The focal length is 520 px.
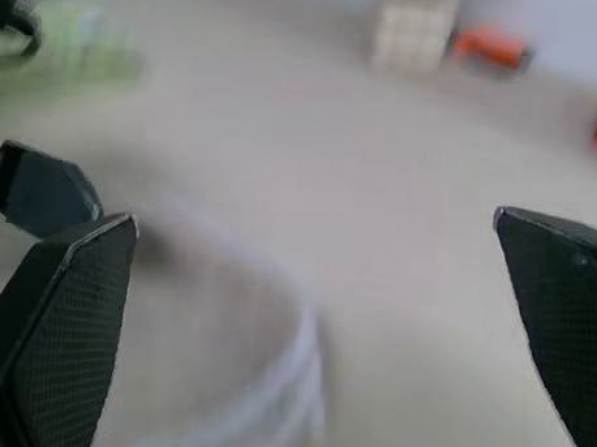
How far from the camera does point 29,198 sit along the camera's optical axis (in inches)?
7.37

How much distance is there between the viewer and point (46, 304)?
0.063 metres

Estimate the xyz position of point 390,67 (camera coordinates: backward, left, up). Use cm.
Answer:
(-54.6, -9.7, 16.6)

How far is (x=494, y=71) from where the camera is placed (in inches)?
22.32

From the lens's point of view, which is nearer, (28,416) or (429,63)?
(28,416)

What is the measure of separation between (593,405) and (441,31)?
23.14 inches

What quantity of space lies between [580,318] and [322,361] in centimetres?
17.8

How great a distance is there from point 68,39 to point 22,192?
0.971ft

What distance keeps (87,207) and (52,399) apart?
11.9 centimetres

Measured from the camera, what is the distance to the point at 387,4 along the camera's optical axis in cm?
56.5

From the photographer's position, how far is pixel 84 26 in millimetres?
437

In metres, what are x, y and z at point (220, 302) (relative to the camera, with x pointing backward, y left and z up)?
(-0.265, 0.040, -0.041)

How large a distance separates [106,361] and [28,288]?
24 millimetres

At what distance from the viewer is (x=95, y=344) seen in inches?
3.11

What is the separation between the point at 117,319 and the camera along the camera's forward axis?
9.1 centimetres

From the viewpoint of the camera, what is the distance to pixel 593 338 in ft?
0.246

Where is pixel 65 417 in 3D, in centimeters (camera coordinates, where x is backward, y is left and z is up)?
(-6.8, 3.1, -2.6)

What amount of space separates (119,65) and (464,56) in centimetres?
38.1

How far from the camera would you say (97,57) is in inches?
18.01

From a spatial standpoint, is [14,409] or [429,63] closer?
[14,409]
